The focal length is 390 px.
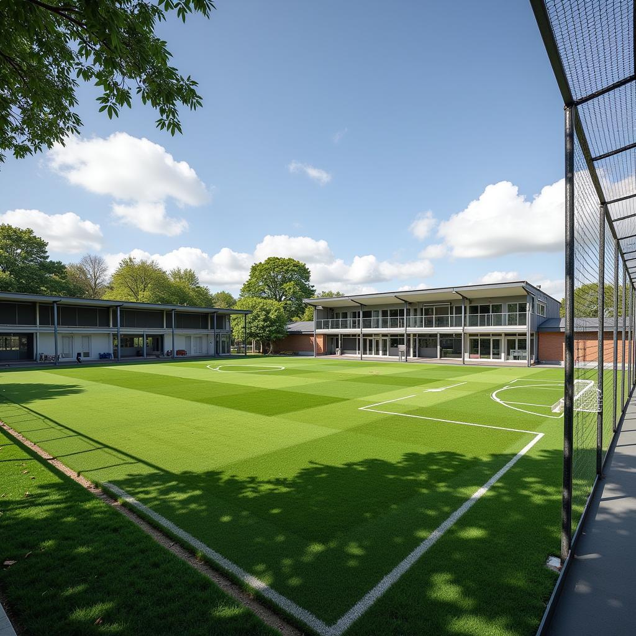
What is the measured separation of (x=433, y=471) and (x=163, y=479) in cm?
472

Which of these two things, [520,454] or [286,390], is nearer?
[520,454]

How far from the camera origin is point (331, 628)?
130 inches

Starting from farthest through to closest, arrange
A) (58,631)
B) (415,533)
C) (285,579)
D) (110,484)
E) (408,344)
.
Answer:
(408,344) > (110,484) > (415,533) > (285,579) > (58,631)

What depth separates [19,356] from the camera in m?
35.2

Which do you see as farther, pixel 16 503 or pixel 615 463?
pixel 615 463

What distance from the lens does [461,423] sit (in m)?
10.9

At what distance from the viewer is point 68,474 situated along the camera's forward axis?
273 inches

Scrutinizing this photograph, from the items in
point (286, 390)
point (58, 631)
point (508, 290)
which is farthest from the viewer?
point (508, 290)

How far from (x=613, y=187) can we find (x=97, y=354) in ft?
139

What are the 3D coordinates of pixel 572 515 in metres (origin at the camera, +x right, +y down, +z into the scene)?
(3.34, 2.58, 5.14)

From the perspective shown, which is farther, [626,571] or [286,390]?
[286,390]

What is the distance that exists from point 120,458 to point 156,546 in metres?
3.98

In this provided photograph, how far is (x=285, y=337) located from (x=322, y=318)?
7402 mm

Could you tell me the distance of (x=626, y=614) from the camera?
334cm

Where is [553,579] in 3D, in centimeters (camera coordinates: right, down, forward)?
(231, 255, 384)

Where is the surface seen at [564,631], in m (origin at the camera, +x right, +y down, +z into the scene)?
(2.00, 2.54, 3.18)

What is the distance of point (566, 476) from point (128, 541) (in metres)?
4.88

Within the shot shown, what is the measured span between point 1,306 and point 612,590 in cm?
4148

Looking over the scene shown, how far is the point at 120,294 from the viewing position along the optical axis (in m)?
59.4

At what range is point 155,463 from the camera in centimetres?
759

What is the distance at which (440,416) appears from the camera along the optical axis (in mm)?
11844

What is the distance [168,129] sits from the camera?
6160 mm
